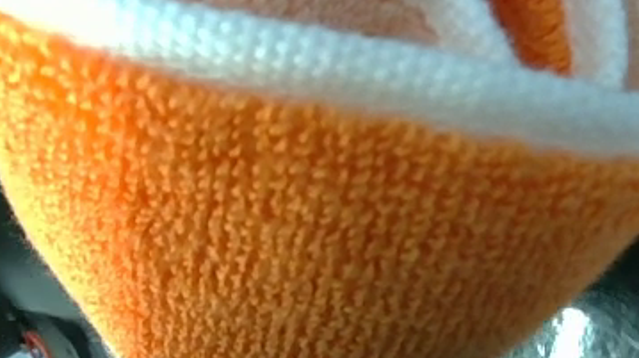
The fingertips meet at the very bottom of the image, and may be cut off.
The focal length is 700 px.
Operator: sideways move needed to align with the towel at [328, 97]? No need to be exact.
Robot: Right: 4 mm
